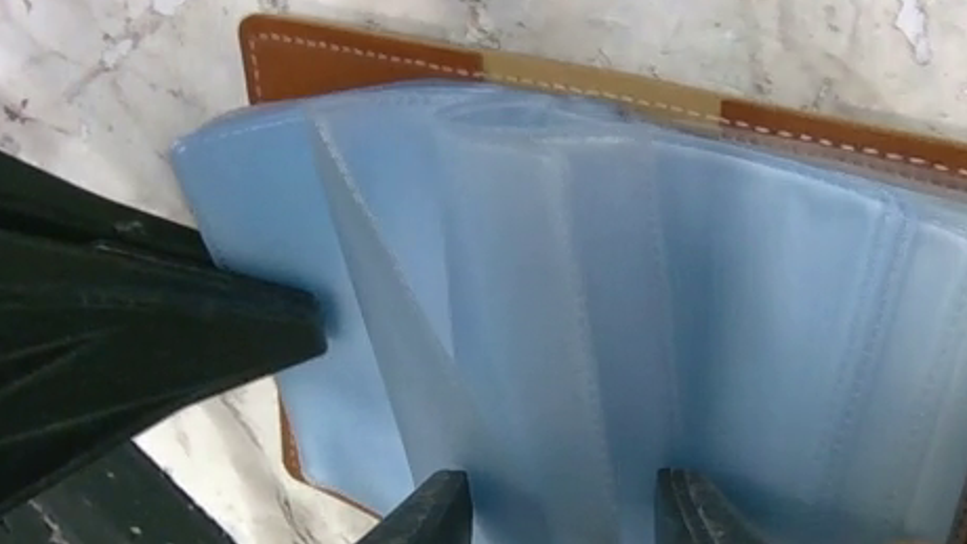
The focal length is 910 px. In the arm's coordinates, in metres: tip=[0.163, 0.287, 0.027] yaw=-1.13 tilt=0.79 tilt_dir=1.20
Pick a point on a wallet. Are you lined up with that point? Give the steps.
Wallet: at (648, 274)
Where the gripper would land, going straight down: (566, 485)
Gap right in the picture ≈ 0.016 m
Gap up in the picture ≈ 0.038 m
Picture right, in the arm's axes = (cos(yaw), sin(yaw)) = (cos(-1.13), sin(-1.13)) = (0.427, -0.904)
Picture up, in the arm's axes = (-sin(yaw), cos(yaw)) = (0.904, 0.427)
Move = gap right × picture right + gap up × picture up = 0.016 × (0.427, -0.904) + 0.038 × (0.904, 0.427) = (0.041, 0.002) m
Goal = tip + move = (0.163, 0.287) + (0.041, 0.002) = (0.204, 0.289) m
Length of the move = √(0.041² + 0.002²) = 0.041 m
Lined up (within 0.02 m)? 0.041 ≥ 0.02, so no
